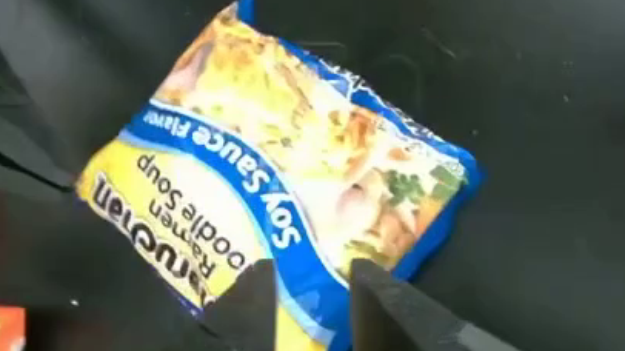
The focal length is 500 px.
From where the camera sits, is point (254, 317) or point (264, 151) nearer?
point (254, 317)

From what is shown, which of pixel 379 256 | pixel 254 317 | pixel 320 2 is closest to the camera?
pixel 254 317

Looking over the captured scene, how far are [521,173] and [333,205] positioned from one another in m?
0.075

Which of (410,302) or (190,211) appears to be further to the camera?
(190,211)

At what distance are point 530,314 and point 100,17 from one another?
26.3cm

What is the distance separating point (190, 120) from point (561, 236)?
0.464 ft

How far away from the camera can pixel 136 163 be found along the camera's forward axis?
0.612 ft

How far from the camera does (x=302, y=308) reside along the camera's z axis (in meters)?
0.168

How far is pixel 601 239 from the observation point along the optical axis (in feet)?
0.598

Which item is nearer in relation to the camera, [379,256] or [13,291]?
[379,256]

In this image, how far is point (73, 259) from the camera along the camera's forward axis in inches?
9.58

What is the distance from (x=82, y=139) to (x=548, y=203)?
223 mm

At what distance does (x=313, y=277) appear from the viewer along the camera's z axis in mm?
169

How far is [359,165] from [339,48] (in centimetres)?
7.7

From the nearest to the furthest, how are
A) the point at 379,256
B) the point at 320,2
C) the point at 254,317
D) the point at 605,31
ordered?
the point at 254,317 → the point at 379,256 → the point at 605,31 → the point at 320,2

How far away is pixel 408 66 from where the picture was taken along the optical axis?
22.2 centimetres

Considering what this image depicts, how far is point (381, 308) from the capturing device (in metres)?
0.083

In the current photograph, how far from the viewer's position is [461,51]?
217 millimetres

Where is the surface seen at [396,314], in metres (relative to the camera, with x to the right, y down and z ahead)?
(0.013, 0.022, 0.079)

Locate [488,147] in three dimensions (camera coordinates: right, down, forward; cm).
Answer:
(6.8, -1.1, 20.3)

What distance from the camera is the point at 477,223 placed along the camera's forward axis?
0.195 meters

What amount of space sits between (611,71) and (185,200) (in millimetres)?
165

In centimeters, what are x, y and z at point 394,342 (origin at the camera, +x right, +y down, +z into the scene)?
(1.3, 2.6, 7.8)
